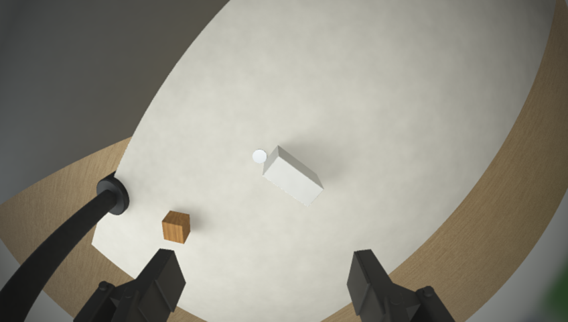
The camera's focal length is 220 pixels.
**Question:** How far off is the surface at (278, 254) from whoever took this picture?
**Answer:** 457 millimetres.

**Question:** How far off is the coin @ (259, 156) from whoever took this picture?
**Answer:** 384 millimetres.

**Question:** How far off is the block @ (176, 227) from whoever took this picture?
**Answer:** 374 millimetres.

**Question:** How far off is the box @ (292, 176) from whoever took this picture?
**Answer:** 330 millimetres.

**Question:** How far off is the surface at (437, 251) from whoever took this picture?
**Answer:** 1424 millimetres.

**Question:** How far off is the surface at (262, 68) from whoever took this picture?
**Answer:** 340 millimetres.

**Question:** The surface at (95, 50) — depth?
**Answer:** 378 millimetres.

